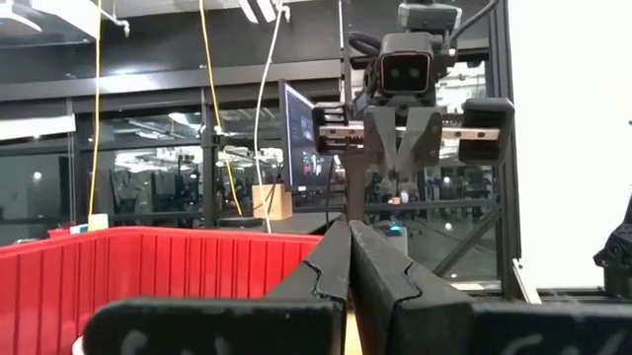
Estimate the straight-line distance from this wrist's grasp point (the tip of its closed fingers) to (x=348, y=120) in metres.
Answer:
0.247

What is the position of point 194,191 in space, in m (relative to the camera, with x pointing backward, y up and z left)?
(-3.808, -0.135, 1.491)

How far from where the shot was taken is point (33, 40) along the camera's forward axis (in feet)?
12.025

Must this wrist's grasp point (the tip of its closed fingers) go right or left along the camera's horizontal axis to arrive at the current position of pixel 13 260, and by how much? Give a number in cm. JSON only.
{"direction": "left", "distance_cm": 43.0}

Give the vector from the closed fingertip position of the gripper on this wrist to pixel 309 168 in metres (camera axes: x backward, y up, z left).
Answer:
(-1.114, 0.066, 0.046)

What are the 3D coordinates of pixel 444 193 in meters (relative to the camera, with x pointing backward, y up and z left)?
(-3.737, -0.156, -1.474)

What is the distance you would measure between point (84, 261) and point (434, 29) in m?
0.646

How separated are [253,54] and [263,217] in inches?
103.17

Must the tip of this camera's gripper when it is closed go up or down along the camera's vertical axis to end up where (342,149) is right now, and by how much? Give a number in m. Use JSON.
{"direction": "up", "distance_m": 0.053}

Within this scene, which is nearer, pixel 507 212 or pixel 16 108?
pixel 507 212

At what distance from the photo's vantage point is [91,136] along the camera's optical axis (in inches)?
153.09

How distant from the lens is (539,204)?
2.350 feet

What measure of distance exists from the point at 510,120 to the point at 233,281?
1.710 feet

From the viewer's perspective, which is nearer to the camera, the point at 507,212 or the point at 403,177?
the point at 403,177

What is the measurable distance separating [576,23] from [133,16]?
424.7 centimetres

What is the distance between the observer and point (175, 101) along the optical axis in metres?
3.582

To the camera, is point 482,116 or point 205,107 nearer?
point 482,116

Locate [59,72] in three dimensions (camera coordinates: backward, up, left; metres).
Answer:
(-3.766, 1.289, 3.089)

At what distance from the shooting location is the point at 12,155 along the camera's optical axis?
13.253 feet

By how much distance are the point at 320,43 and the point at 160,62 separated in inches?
71.21

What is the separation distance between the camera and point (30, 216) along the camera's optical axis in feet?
13.219

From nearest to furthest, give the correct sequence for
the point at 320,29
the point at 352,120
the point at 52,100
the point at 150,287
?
the point at 352,120
the point at 150,287
the point at 320,29
the point at 52,100

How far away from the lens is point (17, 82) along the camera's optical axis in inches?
150.72

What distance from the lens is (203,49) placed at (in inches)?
137.94

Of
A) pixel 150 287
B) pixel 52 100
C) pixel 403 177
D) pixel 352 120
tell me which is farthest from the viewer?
pixel 52 100

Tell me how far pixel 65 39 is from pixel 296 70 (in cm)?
271.1

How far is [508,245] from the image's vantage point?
2.303ft
